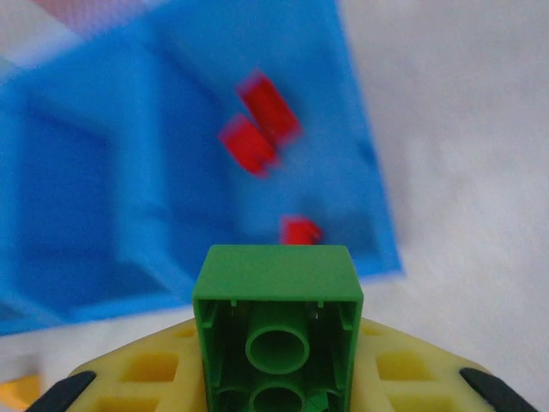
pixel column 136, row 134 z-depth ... 244 millimeters
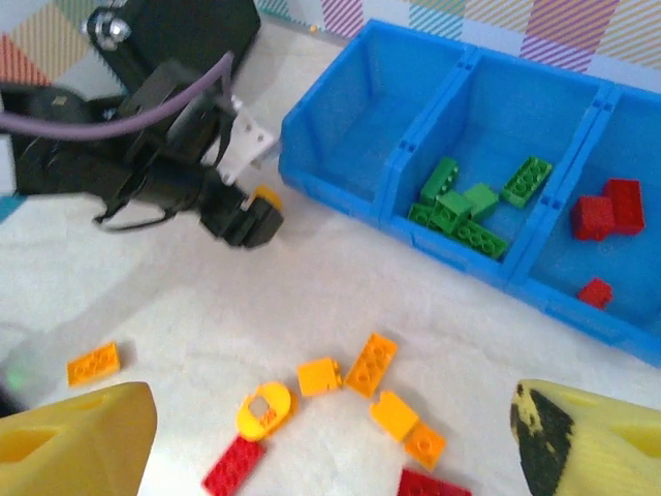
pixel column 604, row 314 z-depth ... 377 millimeters
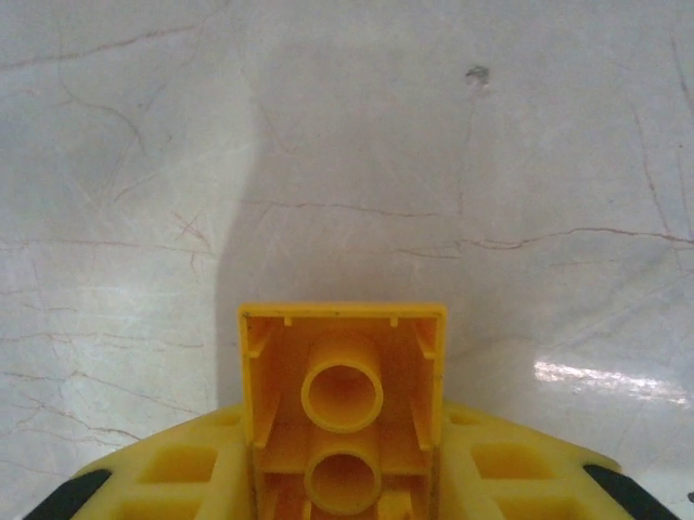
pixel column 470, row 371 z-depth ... 88 millimeters
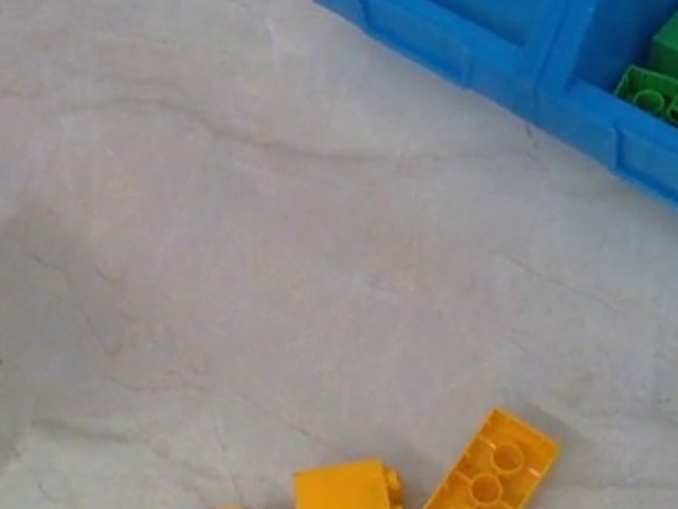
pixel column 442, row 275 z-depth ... 440 millimeters
